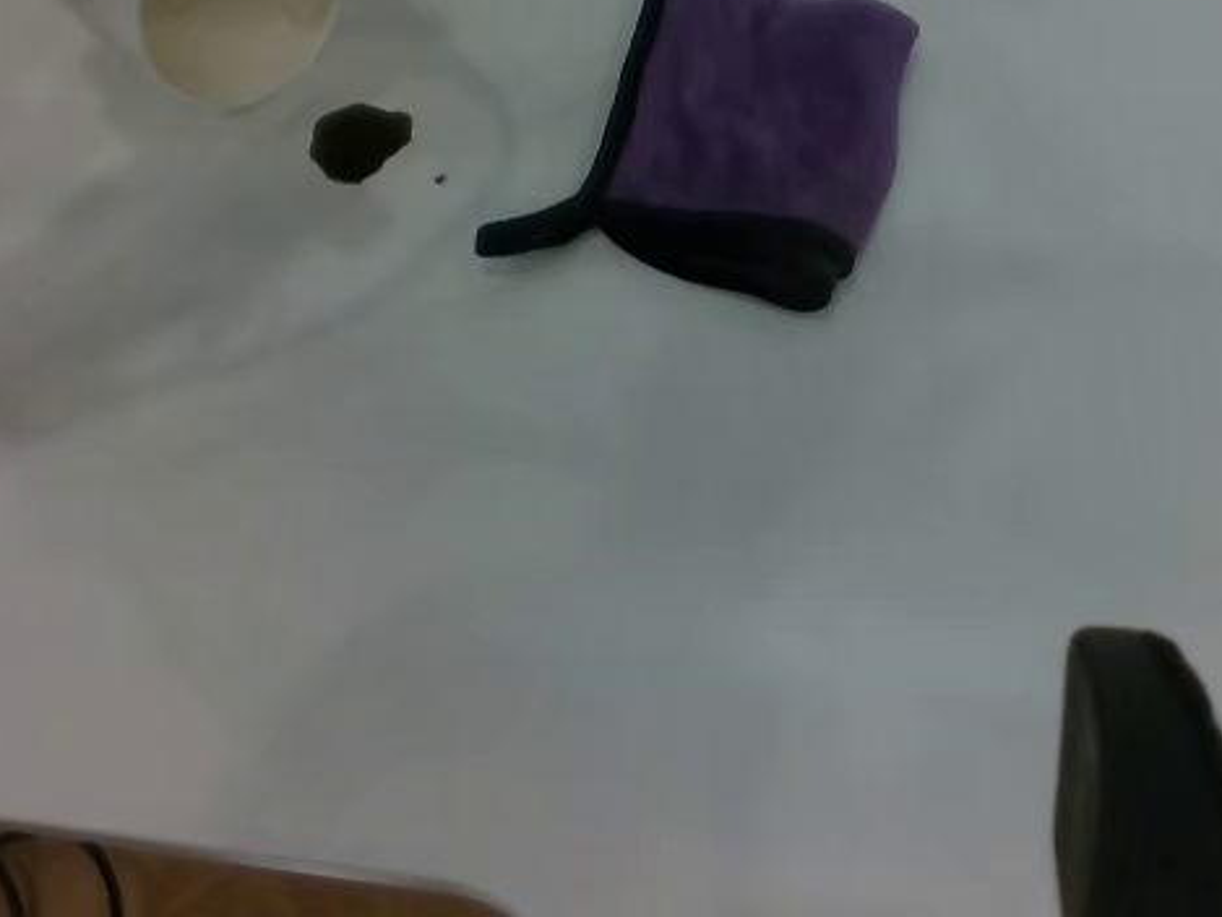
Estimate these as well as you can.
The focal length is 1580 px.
> How far off is the rag from whoever took this picture in mm? Digits only.
578
> The stain less wide than 70 mm? Return a boolean.
True
